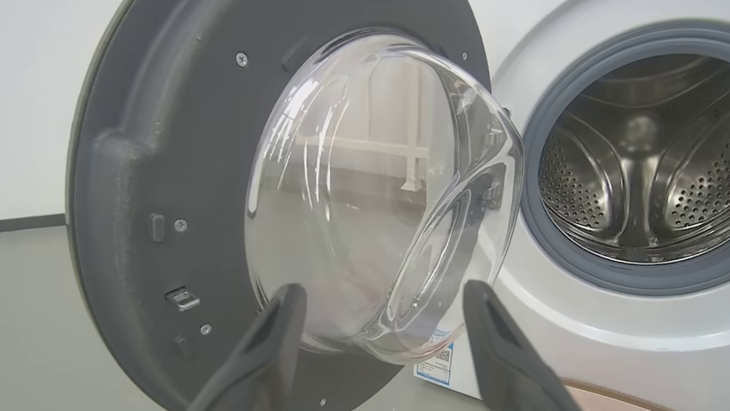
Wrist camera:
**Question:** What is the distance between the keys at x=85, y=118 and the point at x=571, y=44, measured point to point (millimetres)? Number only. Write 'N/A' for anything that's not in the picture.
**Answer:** N/A

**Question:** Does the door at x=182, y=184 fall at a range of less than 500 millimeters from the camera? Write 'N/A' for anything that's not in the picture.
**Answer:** yes

